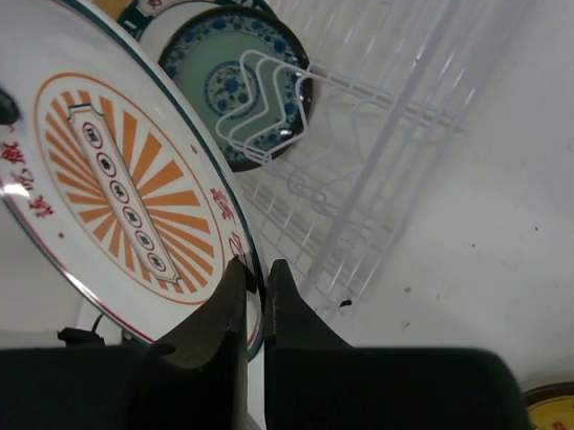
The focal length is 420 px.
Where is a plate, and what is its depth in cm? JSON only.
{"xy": [251, 100], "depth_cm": 40.0}
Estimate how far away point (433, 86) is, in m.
0.320
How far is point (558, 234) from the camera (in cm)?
25.0
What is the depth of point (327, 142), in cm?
39.7
